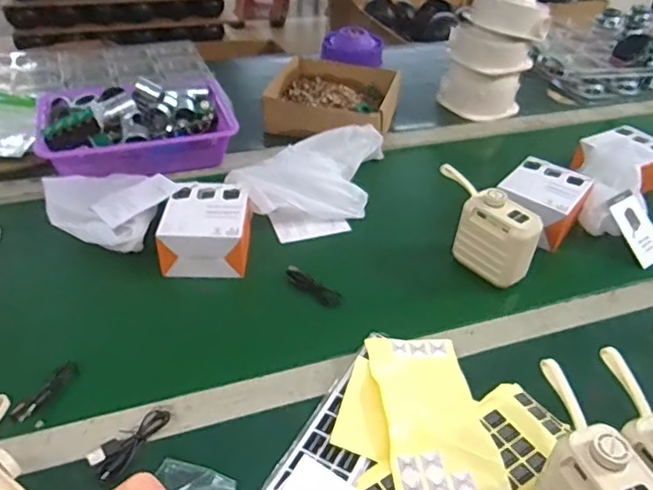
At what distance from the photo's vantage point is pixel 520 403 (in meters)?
0.536

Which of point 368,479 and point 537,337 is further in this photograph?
point 537,337

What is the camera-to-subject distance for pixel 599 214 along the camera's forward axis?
739 mm

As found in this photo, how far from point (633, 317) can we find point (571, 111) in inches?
23.40

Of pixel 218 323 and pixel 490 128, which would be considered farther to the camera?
pixel 490 128

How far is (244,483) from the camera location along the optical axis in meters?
0.465

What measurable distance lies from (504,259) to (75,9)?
215.4 cm

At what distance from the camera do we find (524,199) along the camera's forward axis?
73.4 centimetres

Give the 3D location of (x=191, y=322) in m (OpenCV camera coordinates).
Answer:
(-0.178, 0.103, 0.743)

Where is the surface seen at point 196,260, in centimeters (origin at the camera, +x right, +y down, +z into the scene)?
(-15.3, 1.8, 66.4)

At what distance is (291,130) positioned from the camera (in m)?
0.954

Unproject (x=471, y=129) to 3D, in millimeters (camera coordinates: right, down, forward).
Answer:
(262, -209, 1015)

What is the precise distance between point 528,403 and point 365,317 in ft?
0.747

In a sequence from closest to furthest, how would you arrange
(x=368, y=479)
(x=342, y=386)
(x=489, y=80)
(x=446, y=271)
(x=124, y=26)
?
(x=368, y=479) → (x=342, y=386) → (x=446, y=271) → (x=489, y=80) → (x=124, y=26)

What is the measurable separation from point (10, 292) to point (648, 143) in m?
0.920

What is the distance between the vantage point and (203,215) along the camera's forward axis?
2.214ft

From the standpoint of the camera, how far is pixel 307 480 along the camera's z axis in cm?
46.1

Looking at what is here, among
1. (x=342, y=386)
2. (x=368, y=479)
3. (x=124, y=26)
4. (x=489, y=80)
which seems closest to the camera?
(x=368, y=479)

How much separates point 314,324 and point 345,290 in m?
0.059

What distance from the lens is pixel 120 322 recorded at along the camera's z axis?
721 millimetres

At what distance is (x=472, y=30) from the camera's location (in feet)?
3.324

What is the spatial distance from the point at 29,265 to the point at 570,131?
3.088 feet

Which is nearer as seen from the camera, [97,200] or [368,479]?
[368,479]
